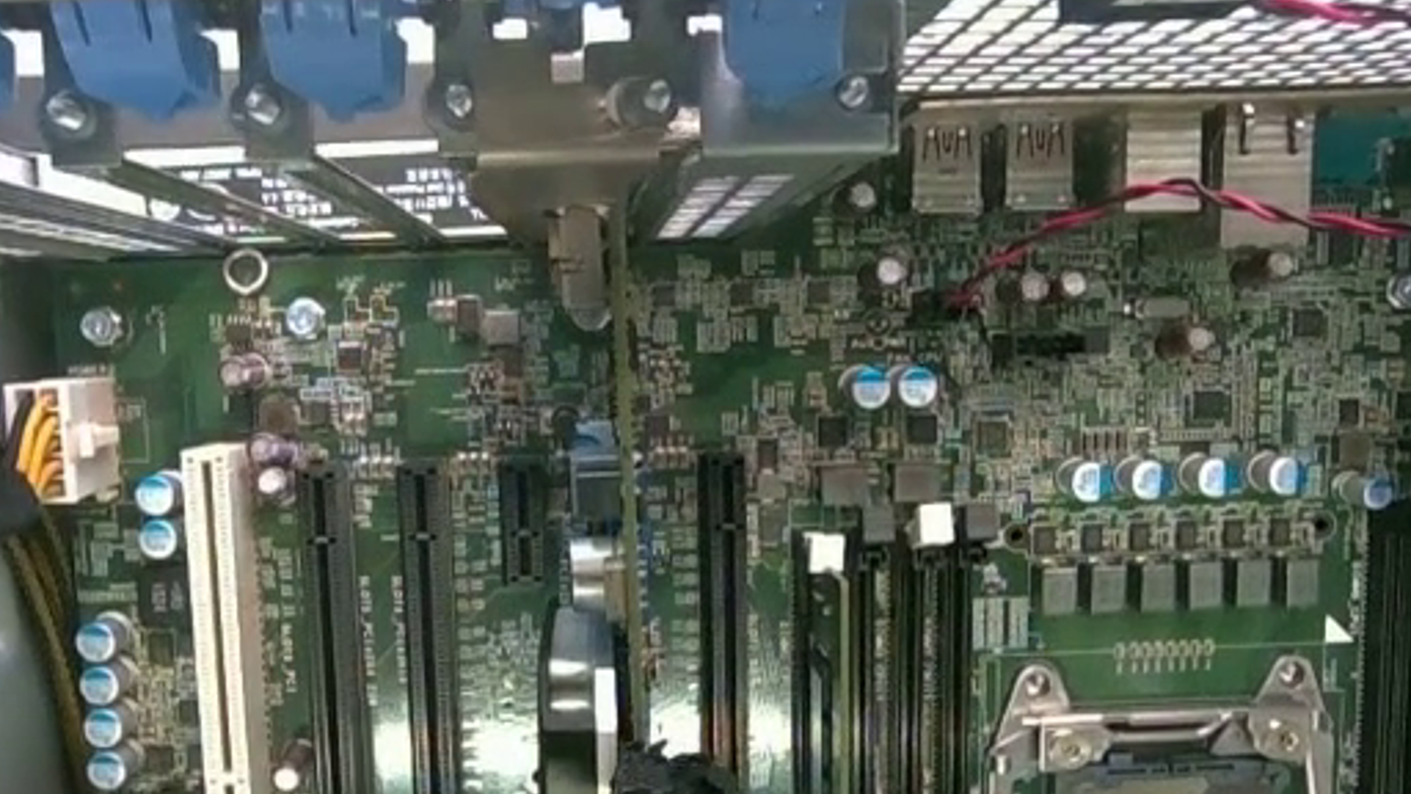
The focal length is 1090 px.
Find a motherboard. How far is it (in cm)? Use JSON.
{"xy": [979, 563], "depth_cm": 22.6}
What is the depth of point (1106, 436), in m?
0.227
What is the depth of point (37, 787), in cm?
22.1
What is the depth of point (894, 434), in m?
0.226
